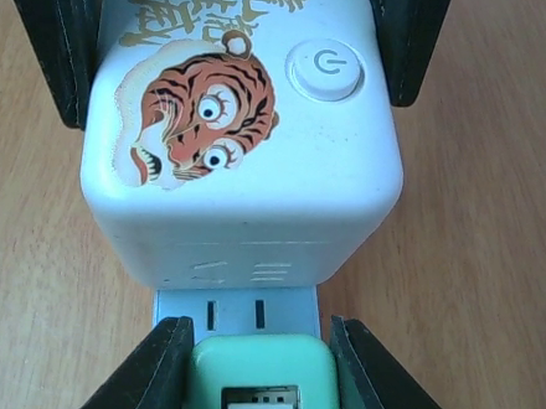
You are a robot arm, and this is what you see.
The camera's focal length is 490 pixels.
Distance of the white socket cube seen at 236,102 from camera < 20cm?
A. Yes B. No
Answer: A
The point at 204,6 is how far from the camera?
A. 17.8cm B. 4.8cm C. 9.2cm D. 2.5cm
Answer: C
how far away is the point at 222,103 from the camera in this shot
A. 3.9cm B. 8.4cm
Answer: B
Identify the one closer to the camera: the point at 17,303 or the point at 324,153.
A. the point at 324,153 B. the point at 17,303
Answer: A
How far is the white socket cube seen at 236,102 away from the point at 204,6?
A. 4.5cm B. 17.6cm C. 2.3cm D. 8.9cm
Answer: C
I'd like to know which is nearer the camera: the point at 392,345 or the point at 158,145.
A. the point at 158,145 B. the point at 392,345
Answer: A
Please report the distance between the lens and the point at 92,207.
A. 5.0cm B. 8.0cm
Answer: B
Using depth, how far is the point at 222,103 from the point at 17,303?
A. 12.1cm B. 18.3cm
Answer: A
